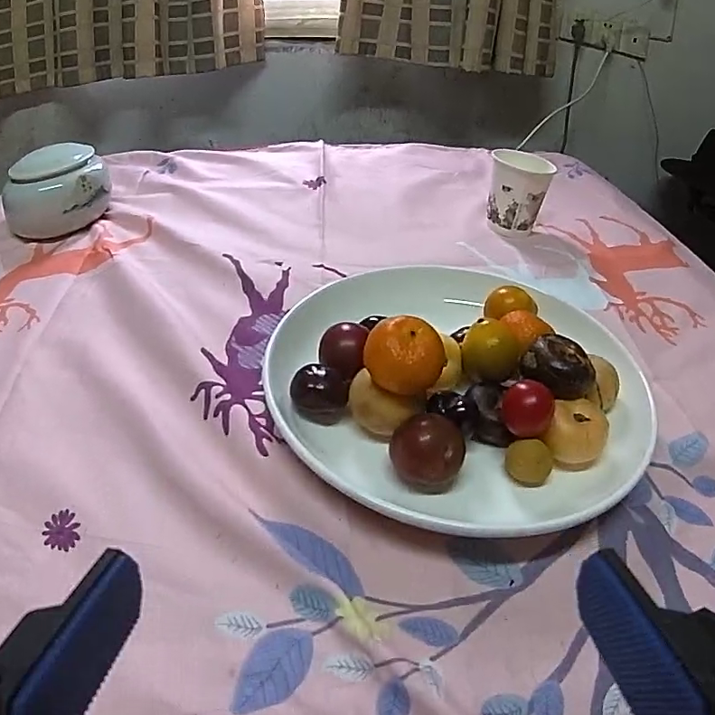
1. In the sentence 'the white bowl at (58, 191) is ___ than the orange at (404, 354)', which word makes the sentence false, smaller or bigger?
smaller
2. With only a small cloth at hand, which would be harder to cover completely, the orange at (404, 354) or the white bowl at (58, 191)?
the white bowl
